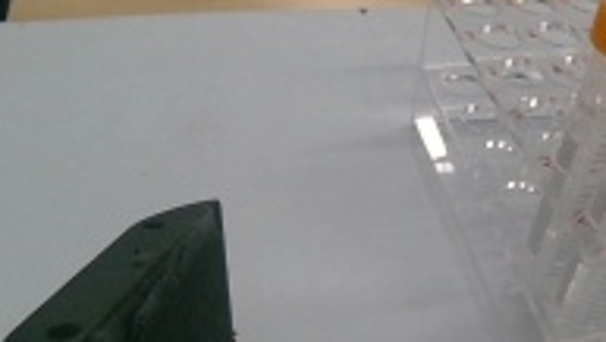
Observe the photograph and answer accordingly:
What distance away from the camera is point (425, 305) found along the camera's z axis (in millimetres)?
241

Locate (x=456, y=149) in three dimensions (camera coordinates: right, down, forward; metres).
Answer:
(0.071, -0.010, 0.308)

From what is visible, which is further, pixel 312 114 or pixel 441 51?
pixel 312 114

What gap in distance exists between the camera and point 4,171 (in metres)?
0.299

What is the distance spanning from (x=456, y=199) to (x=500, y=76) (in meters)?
0.070

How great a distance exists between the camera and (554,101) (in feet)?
0.720

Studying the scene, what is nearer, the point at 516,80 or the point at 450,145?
the point at 516,80

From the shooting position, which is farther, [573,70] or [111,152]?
[111,152]

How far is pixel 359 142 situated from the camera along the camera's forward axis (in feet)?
1.026

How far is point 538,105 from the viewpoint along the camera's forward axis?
8.56 inches

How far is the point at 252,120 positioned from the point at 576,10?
5.92 inches

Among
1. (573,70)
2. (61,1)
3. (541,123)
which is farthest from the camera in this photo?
(61,1)

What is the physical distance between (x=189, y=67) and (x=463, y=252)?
0.173 m

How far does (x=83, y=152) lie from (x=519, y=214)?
0.184m

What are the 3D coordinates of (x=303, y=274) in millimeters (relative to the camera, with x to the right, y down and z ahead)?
(1, 38, 253)

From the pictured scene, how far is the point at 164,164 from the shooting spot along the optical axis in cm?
30.1

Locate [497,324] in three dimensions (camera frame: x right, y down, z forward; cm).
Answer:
(6.9, 5.5, 23.3)

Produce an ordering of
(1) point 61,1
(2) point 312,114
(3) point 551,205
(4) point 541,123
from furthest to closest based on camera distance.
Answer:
(1) point 61,1 > (2) point 312,114 > (4) point 541,123 > (3) point 551,205

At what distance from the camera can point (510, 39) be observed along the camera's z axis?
0.250 metres

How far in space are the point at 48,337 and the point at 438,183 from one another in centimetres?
23.9

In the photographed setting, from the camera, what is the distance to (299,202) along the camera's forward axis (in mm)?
284

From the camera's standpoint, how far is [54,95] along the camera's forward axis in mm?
340

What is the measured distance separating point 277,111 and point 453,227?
0.106 meters
